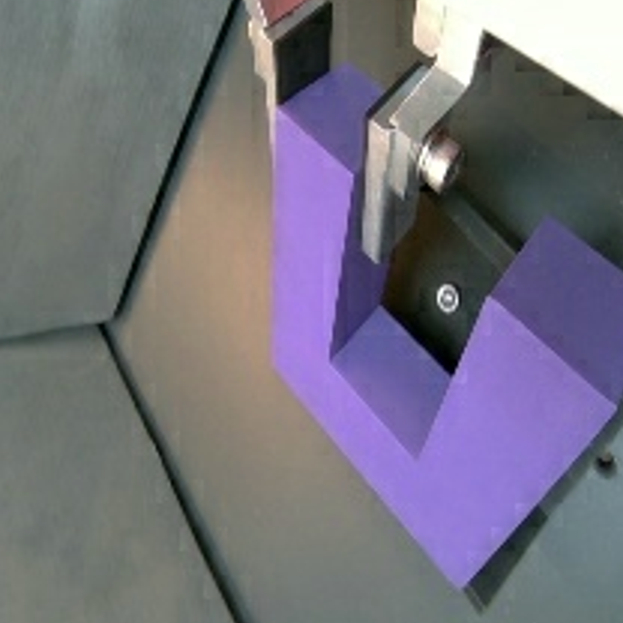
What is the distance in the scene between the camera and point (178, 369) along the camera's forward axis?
32.8 centimetres

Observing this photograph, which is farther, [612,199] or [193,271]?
[193,271]

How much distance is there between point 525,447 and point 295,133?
86 millimetres

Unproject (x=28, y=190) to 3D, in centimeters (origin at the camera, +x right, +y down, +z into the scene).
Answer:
(-19.9, -6.4, 32.5)

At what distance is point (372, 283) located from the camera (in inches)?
6.47

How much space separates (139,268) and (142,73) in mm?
109

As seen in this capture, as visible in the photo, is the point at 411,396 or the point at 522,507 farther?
the point at 411,396

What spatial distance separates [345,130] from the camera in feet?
0.42

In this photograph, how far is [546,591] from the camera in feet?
0.64

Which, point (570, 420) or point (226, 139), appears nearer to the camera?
point (570, 420)

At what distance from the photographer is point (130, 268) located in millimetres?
346

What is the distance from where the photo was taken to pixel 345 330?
6.60 inches

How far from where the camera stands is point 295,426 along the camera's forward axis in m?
0.27

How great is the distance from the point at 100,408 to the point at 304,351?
0.766 feet

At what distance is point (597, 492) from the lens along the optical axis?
0.18m

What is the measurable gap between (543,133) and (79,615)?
32.6cm

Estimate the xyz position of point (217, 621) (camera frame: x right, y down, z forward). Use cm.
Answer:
(-5.8, 14.2, 29.0)

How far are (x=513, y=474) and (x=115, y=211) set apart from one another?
0.973 ft

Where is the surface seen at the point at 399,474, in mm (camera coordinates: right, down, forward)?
(31, 42, 163)

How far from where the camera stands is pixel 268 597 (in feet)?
0.93

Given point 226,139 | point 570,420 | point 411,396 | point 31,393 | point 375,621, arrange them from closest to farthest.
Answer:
point 570,420 < point 411,396 < point 375,621 < point 226,139 < point 31,393

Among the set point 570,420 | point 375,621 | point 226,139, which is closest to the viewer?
point 570,420

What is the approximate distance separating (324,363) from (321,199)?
0.05 meters
